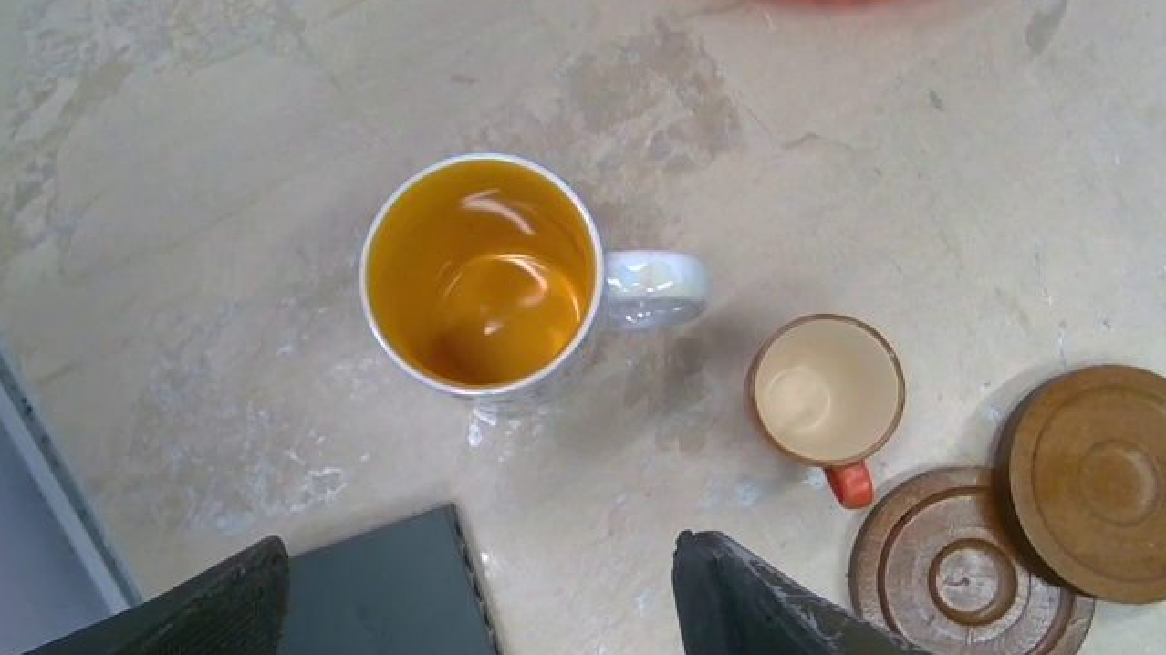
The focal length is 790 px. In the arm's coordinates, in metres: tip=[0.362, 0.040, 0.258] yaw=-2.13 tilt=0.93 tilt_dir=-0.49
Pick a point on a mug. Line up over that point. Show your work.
Mug: at (827, 380)
Going straight down, the gripper lands at: (561, 518)
Offset right in the picture ≈ 0.116 m
Offset up in the picture ≈ 0.060 m
Picture right, in the arm's axes = (cos(yaw), sin(yaw)) = (cos(-2.13), sin(-2.13)) = (-0.531, -0.848)
Picture up, in the arm's axes = (-sin(yaw), cos(yaw)) = (0.848, -0.531)
Move = offset right × picture right + offset up × picture up = 0.116 × (-0.531, -0.848) + 0.060 × (0.848, -0.531) = (-0.011, -0.130) m
Target = tip + move = (0.362, 0.040) + (-0.011, -0.130) = (0.351, -0.090) m
Length of the move = √((-0.011)² + (-0.130)²) = 0.130 m
Lined up before the move (within 0.02 m)? 0.130 ≥ 0.02, so no
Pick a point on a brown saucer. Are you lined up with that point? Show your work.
Brown saucer: at (1117, 457)
Going straight down, the gripper lands at: (561, 518)
Offset right in the picture ≈ 0.259 m
Offset up in the picture ≈ 0.030 m
Picture right, in the arm's axes = (cos(yaw), sin(yaw)) = (cos(-2.13), sin(-2.13)) = (-0.531, -0.848)
Picture up, in the arm's axes = (-sin(yaw), cos(yaw)) = (0.848, -0.531)
Move = offset right × picture right + offset up × picture up = 0.259 × (-0.531, -0.848) + 0.030 × (0.848, -0.531) = (-0.112, -0.236) m
Target = tip + move = (0.362, 0.040) + (-0.112, -0.236) = (0.250, -0.196) m
Length of the move = √((-0.112)² + (-0.236)²) = 0.261 m
Lined up (within 0.02 m)? 0.261 ≥ 0.02, so no
